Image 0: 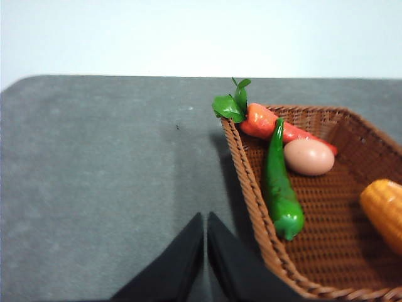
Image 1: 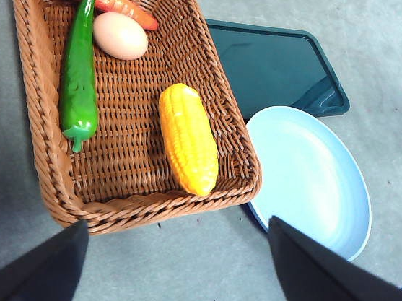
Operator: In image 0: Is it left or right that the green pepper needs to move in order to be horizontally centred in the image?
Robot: left
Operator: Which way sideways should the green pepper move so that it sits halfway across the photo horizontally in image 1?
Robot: right
